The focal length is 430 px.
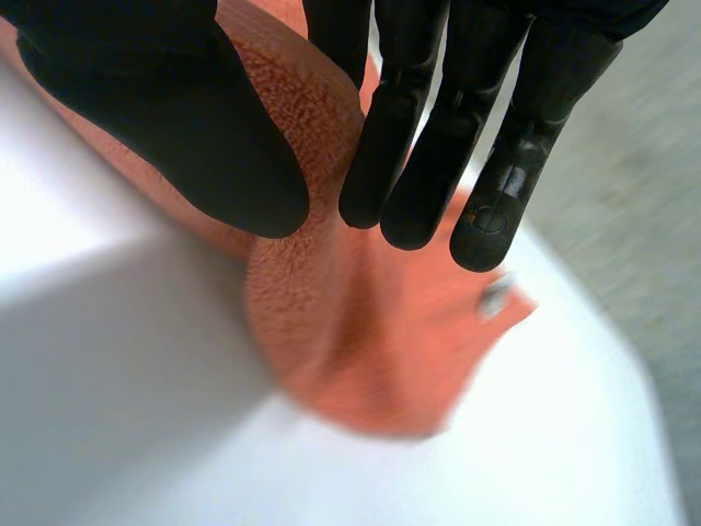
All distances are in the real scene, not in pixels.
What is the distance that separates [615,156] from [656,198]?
0.077 metres

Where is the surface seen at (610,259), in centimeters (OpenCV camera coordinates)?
(37.3, 0.0, 60.5)

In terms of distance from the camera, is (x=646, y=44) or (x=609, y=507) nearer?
(x=609, y=507)

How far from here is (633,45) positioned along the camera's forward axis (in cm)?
52.1

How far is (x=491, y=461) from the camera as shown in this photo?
0.869ft

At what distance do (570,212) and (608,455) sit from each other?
1.129ft

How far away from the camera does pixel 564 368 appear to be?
421 mm

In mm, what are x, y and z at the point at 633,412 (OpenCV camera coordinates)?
(329, 176, 490)

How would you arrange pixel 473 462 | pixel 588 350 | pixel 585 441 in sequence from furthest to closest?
pixel 588 350, pixel 585 441, pixel 473 462

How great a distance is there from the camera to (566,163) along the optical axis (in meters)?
0.594

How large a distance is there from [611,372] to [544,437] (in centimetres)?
25.9

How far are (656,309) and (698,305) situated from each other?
0.046 metres

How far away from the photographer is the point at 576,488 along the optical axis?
31.2 cm

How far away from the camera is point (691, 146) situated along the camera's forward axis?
20.73 inches

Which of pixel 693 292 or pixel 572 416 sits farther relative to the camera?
pixel 693 292

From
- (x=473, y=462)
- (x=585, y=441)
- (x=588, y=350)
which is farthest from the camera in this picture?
(x=588, y=350)

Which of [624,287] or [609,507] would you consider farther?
[624,287]

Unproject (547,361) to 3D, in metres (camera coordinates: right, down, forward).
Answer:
(0.188, 0.095, 0.403)

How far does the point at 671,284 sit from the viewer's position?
58.1 cm

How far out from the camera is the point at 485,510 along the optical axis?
0.238 m

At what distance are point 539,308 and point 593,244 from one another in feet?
0.698

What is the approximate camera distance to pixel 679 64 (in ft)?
1.667

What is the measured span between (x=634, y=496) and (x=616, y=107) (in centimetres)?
44.9
